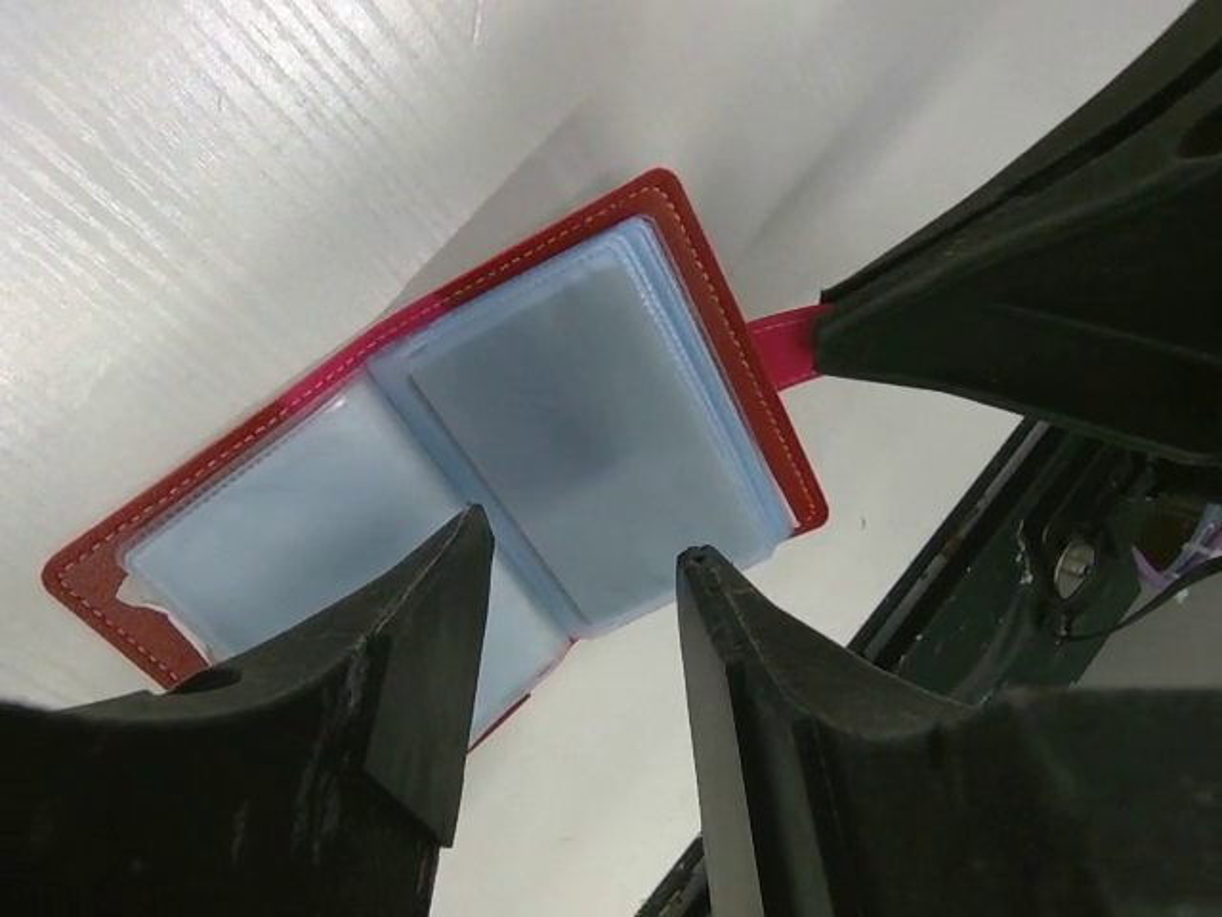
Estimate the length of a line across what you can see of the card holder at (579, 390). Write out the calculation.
True span ≈ 13.6 cm
Edges: (218, 658), (746, 332)
Apparent span = √((746 − 218)² + (658 − 332)²) = 621 px
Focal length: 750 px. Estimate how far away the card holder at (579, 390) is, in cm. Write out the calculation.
Distance = focal length × true span / apparent span = 750 × 13.6 / 621 = 16.4 cm
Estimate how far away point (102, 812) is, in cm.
4.3
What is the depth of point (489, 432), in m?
0.172
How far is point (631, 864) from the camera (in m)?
0.250
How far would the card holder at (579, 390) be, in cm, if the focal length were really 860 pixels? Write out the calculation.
Distance = focal length × true span / apparent span = 860 × 13.6 / 621 = 18.8 cm
